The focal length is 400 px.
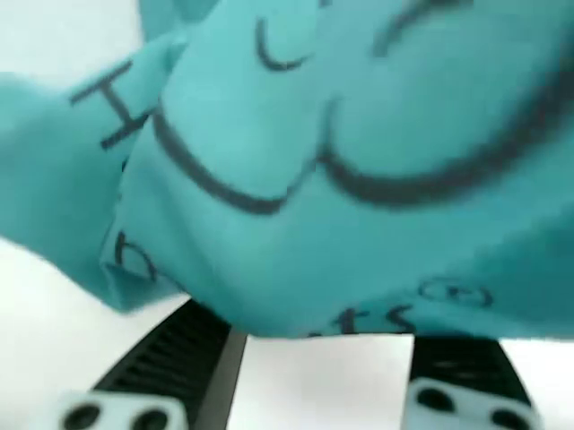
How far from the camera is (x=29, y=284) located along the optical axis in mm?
177

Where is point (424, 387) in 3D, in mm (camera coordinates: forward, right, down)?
(77, 26, 33)

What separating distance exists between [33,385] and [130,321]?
83 millimetres

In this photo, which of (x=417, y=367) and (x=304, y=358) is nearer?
(x=417, y=367)

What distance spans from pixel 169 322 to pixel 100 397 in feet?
0.09

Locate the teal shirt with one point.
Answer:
(341, 178)

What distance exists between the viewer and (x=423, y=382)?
79 millimetres

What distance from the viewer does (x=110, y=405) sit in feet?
0.24

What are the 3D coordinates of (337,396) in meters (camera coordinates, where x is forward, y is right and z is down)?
(0.207, 0.026, 0.092)

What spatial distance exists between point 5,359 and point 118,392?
173 millimetres

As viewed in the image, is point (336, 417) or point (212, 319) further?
point (336, 417)

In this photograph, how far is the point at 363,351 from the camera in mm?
189

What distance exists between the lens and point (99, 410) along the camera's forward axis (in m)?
0.07

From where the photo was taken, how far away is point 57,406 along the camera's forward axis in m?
0.07

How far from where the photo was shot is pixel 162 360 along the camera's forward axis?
0.289ft

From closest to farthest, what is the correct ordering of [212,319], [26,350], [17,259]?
[212,319], [17,259], [26,350]

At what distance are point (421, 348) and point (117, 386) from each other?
0.06 m

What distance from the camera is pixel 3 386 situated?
0.22 meters
